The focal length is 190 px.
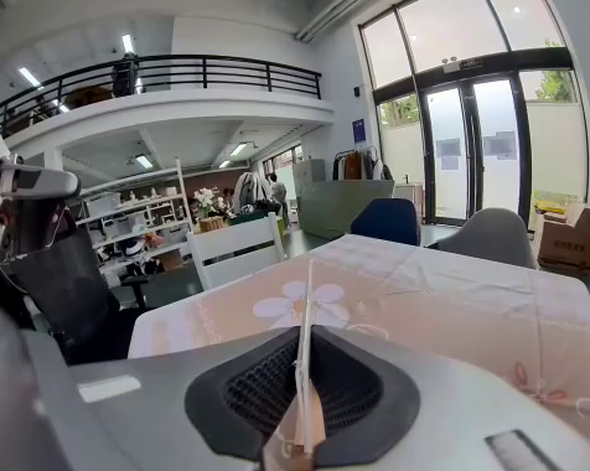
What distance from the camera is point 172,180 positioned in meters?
6.244

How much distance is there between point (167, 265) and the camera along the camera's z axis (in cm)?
317.7

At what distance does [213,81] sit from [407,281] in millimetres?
4145

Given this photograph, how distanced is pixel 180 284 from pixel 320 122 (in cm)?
417.8

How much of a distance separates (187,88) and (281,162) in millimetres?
3962

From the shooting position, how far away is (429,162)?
2695 mm

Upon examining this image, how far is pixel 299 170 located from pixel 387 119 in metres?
2.470

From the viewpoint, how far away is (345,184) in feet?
9.582

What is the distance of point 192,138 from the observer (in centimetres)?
402.5

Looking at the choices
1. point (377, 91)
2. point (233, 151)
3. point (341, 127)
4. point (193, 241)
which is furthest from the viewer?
point (233, 151)

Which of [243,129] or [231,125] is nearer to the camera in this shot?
[231,125]

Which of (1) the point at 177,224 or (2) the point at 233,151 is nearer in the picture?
(1) the point at 177,224

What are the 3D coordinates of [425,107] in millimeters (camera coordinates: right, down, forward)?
(2223, -2248, 2424)

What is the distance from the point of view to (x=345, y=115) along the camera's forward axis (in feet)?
11.756

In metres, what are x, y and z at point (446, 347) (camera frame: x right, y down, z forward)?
(0.193, 0.147, 0.176)

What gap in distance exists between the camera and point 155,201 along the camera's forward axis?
2534mm

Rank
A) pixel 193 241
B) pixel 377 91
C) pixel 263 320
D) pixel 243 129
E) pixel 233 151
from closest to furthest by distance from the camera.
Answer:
pixel 263 320
pixel 193 241
pixel 377 91
pixel 243 129
pixel 233 151

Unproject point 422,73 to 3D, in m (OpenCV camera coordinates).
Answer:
(2.123, -2.812, 2.193)

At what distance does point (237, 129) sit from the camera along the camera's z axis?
377.8cm

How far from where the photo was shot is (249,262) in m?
0.775

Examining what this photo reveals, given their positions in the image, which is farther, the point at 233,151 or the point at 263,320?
the point at 233,151

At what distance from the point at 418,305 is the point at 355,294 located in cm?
11.7

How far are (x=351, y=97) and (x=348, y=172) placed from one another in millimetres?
1714
